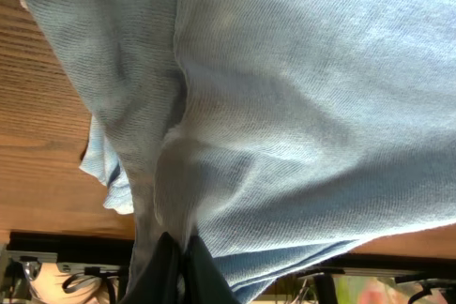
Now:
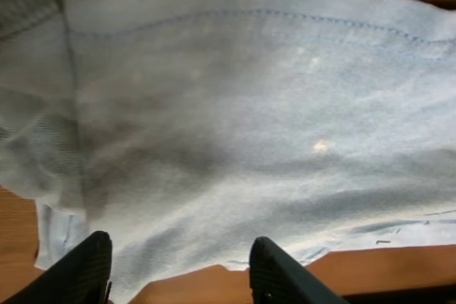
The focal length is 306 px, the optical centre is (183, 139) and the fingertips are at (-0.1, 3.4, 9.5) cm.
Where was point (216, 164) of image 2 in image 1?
[333, 66]
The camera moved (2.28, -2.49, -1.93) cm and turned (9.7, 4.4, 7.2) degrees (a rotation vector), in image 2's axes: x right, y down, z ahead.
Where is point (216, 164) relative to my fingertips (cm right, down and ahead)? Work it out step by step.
In image 1: (333, 66)
Lens distortion: small
Corrected for the turn = (333, 66) rotated by (-9.7, -4.4, -7.2) degrees = (295, 105)
Disparity in x = 295 − 216 = 79 px
Pixels from centre = 295 − 183 = 112 px
Depth = (focal length × move right − pixels from centre × move ahead) ÷ disparity = (306 × 2.28 − 112 × (-1.93)) ÷ 79 = (697.68 − (-216.16)) ÷ 79 = 913.84 ÷ 79 = 11.6 cm
Right of the camera = (x − centre x) × depth ÷ focal length = (216 − 183) × 11.6 ÷ 306 = 1.3 cm
Down from the camera = (y − centre y) × depth ÷ focal length = (164 − 139) × 11.6 ÷ 306 = 0.9 cm
From the fingertips = (right, down, depth) − fingertips = (1.3, 0.9, 11.6) − (-0.1, 3.4, 9.5) = (1.4, -2.5, 2.1) cm
Between the fingers? no
